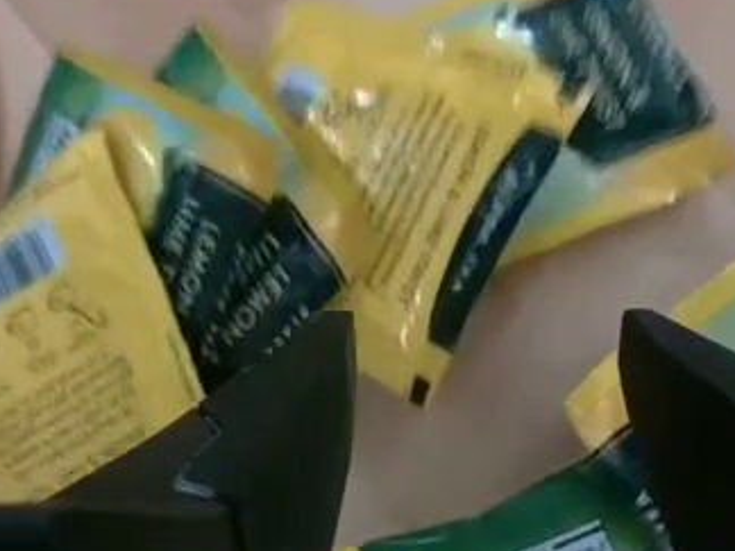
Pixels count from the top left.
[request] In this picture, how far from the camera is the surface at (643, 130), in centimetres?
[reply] 14.1 centimetres
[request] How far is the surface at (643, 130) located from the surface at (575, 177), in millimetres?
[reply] 17 millimetres
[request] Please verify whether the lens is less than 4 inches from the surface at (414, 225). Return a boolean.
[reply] false
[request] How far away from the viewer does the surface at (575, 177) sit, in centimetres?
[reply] 14.2 centimetres
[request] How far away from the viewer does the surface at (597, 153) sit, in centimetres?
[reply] 14.2 centimetres
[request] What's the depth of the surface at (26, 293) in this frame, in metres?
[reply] 0.161 metres
